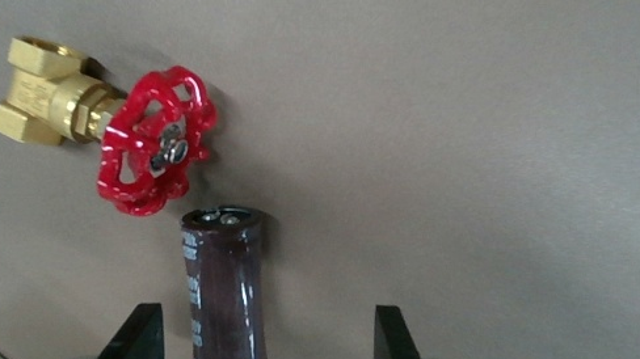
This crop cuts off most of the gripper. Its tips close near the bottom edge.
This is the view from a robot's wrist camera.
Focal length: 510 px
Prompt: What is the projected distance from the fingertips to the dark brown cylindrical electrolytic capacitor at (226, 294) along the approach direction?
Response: approximately 1.5 cm

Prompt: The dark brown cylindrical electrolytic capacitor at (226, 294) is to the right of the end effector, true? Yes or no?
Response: no

